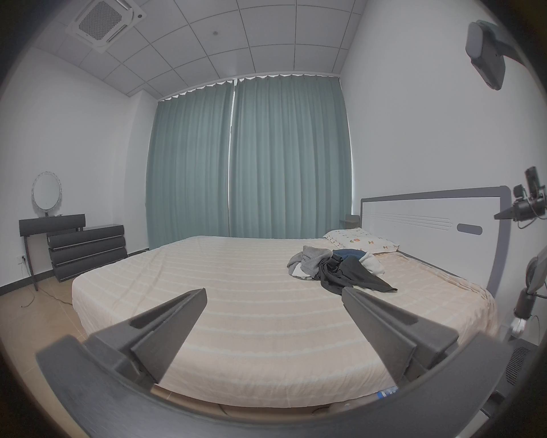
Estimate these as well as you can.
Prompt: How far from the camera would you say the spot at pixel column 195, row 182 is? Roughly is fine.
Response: About 7ft

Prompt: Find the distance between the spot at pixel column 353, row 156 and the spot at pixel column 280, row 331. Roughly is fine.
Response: About 7ft

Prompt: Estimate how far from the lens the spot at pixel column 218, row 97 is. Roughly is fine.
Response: About 6ft

